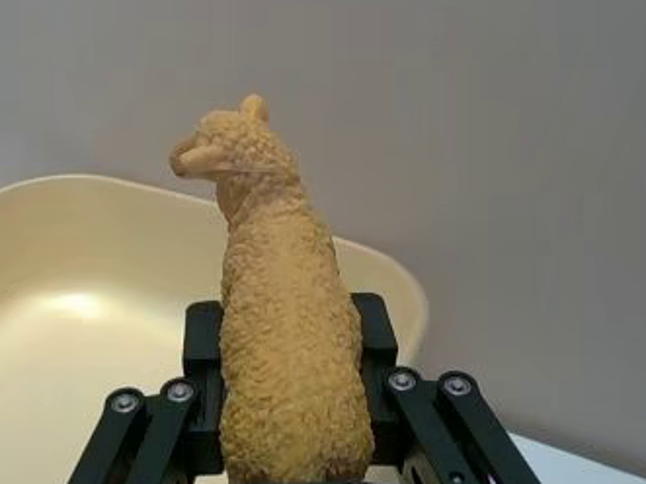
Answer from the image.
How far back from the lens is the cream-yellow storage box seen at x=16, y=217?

42.3 centimetres.

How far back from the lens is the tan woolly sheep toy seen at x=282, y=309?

15.4 centimetres.

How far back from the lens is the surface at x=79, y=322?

44.3 centimetres.

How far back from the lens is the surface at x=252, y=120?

16.9 centimetres.

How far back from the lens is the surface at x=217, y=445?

14.9 centimetres.

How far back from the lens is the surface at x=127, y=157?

42.1 centimetres.

